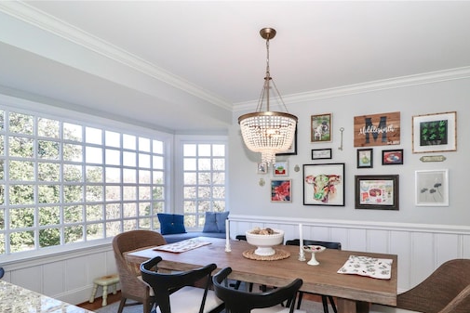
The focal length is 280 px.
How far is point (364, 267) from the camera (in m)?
1.83
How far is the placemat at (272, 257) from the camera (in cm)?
215.4
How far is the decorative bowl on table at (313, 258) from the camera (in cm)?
203.9
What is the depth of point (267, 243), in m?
2.06
